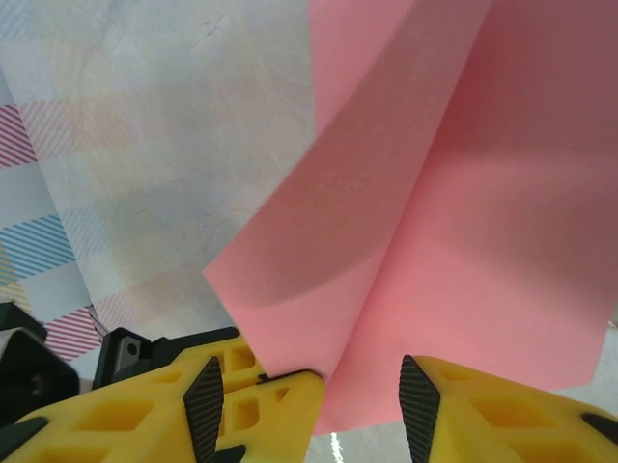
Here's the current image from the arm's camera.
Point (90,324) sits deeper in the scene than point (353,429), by 477 millimetres.
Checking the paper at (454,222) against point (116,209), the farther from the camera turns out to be point (116,209).
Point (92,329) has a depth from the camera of 673 millimetres.
